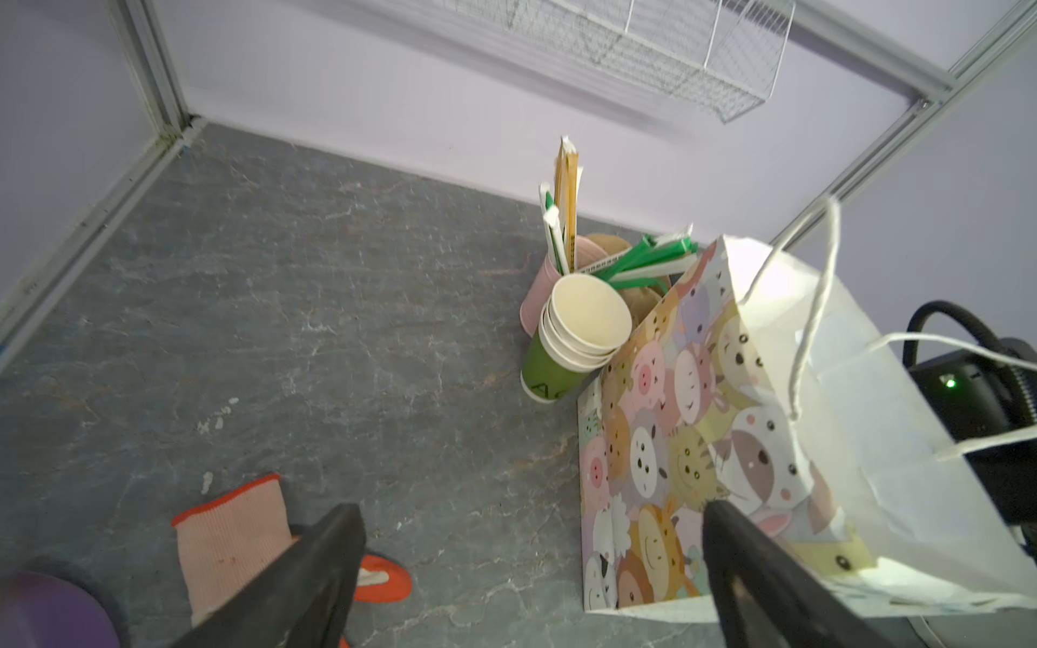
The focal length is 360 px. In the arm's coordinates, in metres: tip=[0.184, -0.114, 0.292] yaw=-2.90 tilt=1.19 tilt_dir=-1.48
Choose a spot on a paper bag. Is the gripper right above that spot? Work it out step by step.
Paper bag: at (657, 426)
Where the gripper would land: (402, 605)
Gap right in the image ~ 0.157 m
Gap up in the image ~ 0.099 m
Image right, in the arm's axes = (cos(yaw), sin(yaw)) = (cos(-2.90), sin(-2.90)) = (-0.971, -0.239)
Image up, in the arm's axes = (-sin(yaw), cos(yaw)) = (0.239, -0.971)
Move = gap right * image right + gap up * image up = 0.157 * (-0.971, -0.239) + 0.099 * (0.239, -0.971) = (-0.129, -0.134) m
Goal = tip + move = (0.184, -0.114) + (-0.129, -0.134) = (0.055, -0.248) m
Distance to move = sqrt((-0.129)**2 + (-0.134)**2) = 0.186 m
Lined up (within 0.02 m)? 0.186 >= 0.02, so no
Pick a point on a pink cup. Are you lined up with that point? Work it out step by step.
Pink cup: at (588, 250)
Where the gripper would land: (402, 605)
Gap right in the image ~ 0.160 m
Gap up in the image ~ 0.355 m
Image right, in the arm's axes = (cos(yaw), sin(yaw)) = (cos(-2.90), sin(-2.90)) = (-0.971, -0.239)
Image up, in the arm's axes = (-sin(yaw), cos(yaw)) = (0.239, -0.971)
Move = gap right * image right + gap up * image up = 0.160 * (-0.971, -0.239) + 0.355 * (0.239, -0.971) = (-0.071, -0.383) m
Goal = tip + move = (0.184, -0.114) + (-0.071, -0.383) = (0.113, -0.497) m
Distance to move = sqrt((-0.071)**2 + (-0.383)**2) = 0.390 m
Lined up (within 0.02 m)? 0.390 >= 0.02, so no
